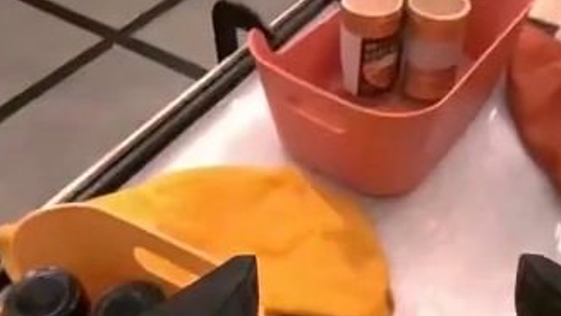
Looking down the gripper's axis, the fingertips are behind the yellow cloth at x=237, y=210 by 32.8 cm.
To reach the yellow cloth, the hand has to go left.
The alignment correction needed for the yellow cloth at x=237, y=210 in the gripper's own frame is 9.7 cm to the left and 11.9 cm down.
